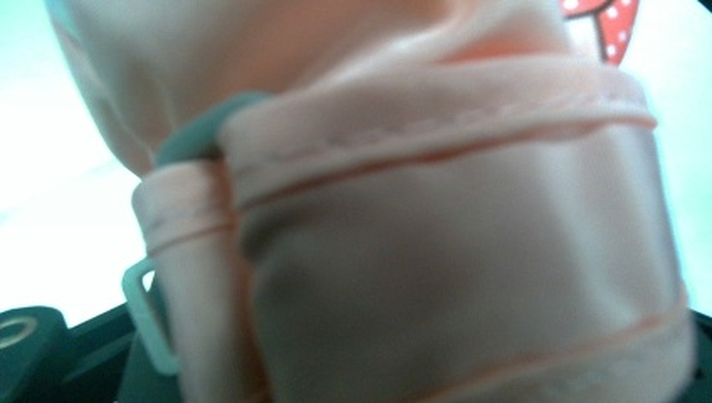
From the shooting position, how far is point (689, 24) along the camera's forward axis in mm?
382

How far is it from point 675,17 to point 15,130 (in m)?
0.64

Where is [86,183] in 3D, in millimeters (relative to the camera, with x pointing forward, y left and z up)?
(288, 215, 14)

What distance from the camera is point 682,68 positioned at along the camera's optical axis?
0.37 metres

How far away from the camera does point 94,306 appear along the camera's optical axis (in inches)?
10.28

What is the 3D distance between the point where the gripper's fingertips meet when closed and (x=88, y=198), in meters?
0.28

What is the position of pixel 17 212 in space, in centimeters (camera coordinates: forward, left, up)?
(27.6, 25.8, -0.8)

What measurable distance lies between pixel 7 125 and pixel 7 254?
4.27 inches

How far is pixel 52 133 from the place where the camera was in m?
0.30

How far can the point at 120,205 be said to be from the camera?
0.934 ft

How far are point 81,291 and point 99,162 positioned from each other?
10.3cm

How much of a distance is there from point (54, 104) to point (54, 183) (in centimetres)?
7.3

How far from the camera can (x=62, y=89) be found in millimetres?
310

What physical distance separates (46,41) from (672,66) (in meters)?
0.60

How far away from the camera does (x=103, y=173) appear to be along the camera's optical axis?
0.29 meters

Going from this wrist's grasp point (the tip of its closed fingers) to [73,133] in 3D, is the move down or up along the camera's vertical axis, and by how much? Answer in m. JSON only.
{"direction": "up", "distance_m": 0.064}

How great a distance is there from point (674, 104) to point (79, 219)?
538mm

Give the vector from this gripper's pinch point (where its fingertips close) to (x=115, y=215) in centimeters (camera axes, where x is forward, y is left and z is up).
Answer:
(16.9, 19.8, -0.3)

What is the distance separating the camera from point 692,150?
0.34m

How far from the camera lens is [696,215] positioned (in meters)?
0.32

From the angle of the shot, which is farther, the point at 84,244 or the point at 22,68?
the point at 22,68

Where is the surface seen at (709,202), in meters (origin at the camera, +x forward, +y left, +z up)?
(0.322, -0.314, 0.000)
